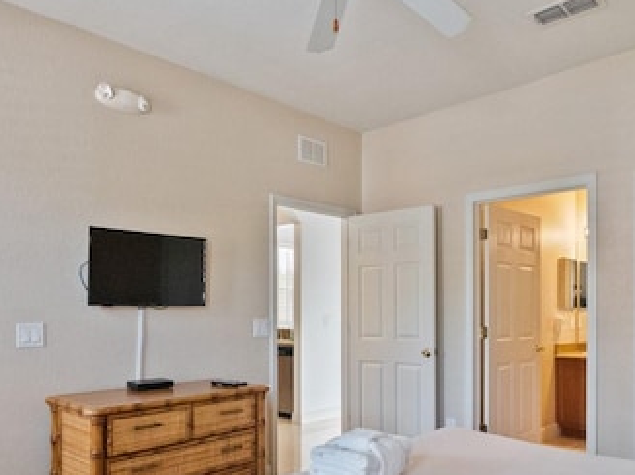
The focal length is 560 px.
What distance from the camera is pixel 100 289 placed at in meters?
3.14

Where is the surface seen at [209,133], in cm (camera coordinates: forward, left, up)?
(383, 69, 66)

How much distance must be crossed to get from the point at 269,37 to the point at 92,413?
2184mm

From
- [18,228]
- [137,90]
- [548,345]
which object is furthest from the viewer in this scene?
[548,345]

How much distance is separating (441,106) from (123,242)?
2488 millimetres

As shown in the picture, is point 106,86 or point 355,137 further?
point 355,137

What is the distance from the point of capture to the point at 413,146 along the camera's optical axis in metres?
4.53

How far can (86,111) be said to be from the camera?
10.8 feet

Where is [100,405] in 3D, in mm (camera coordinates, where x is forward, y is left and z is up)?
(2585, 995, -788)

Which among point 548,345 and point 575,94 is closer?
point 575,94

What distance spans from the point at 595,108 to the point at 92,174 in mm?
3014

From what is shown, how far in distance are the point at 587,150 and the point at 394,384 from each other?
213cm

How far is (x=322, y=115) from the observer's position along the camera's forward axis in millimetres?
4530

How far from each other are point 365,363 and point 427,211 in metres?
1.31

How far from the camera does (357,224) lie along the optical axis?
4.62 meters

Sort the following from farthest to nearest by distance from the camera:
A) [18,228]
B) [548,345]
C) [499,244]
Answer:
[548,345], [499,244], [18,228]

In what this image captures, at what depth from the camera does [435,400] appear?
3919mm

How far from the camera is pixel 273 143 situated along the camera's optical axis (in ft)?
13.8

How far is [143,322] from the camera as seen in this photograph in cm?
335

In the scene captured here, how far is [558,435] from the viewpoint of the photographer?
499cm

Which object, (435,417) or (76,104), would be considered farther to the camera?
(435,417)

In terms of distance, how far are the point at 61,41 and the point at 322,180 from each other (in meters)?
2.00

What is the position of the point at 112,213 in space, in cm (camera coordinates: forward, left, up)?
(331, 115, 12)
